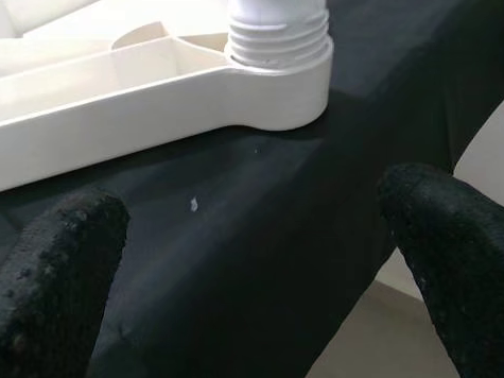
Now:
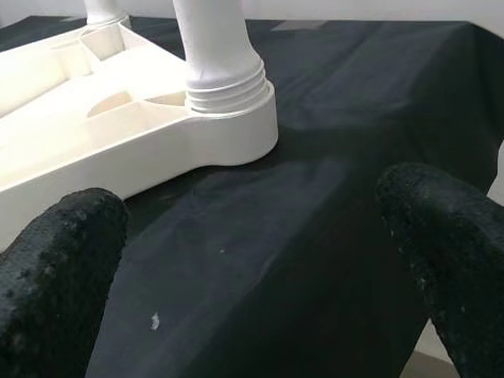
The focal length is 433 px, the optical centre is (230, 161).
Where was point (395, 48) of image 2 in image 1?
out of view
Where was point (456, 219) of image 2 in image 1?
on the gripper
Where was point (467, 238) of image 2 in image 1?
on the gripper
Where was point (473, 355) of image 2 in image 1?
on the gripper
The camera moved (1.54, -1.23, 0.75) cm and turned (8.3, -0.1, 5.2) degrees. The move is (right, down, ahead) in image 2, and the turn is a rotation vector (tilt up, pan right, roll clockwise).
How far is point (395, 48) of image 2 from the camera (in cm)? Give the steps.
Same point in image 1: out of view, so can't triangulate
Depth ~ 42.0 cm
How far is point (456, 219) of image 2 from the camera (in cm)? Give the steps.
Same point in image 1: it moves with the camera, so can't triangulate
Depth ~ 7.2 cm
